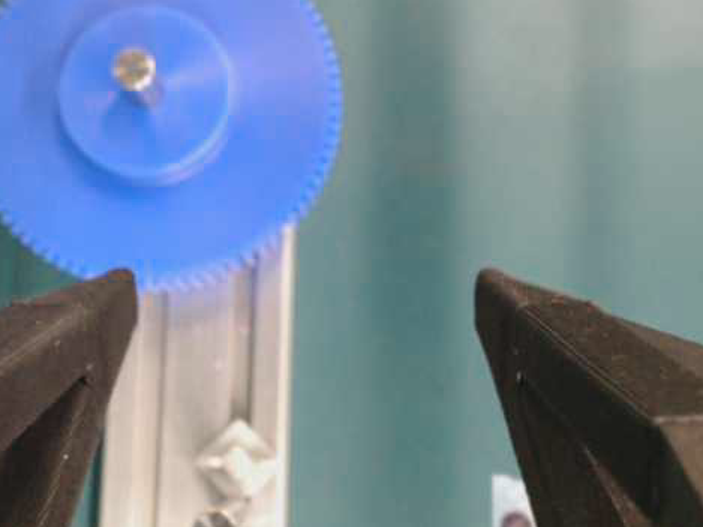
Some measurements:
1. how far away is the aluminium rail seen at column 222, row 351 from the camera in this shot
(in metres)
0.329
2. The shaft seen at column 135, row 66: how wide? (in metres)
0.012
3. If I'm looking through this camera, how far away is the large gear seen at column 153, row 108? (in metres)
0.296
